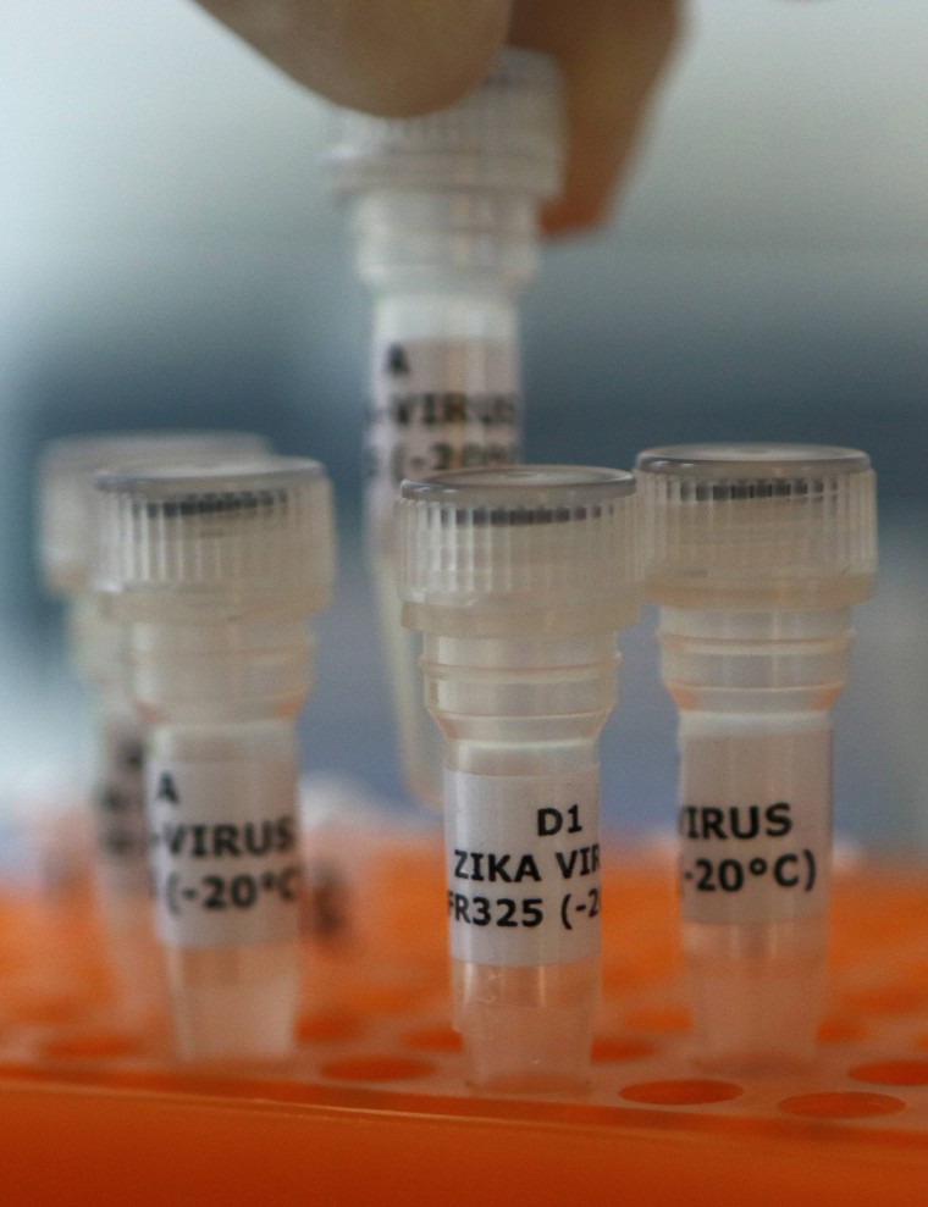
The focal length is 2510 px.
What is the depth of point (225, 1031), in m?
0.15
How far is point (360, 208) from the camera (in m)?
0.17
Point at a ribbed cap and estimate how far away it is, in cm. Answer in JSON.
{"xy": [519, 551], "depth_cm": 13.3}
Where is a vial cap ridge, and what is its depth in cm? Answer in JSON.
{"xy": [758, 526], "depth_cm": 13.9}
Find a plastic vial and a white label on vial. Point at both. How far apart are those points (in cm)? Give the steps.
Plastic vial: pixel (446, 311), depth ≈ 16.6 cm
White label on vial: pixel (523, 867), depth ≈ 13.7 cm
Offset across the image ≈ 3.4 cm
Depth offset = 16.6 - 13.7 = 2.9 cm
Distance = sqrt(offset across the image^2 + depth offset^2) = sqrt(3.4^2 + 2.9^2) = 4.5 cm
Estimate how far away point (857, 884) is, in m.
0.21
